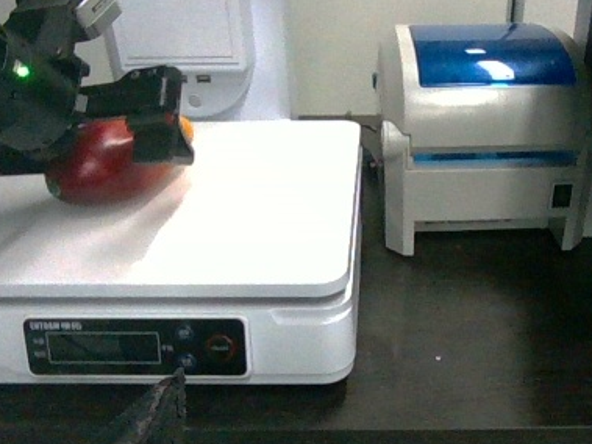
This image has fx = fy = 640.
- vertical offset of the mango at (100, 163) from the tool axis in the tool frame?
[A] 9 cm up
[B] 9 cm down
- B
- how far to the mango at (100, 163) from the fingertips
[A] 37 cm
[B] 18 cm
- A
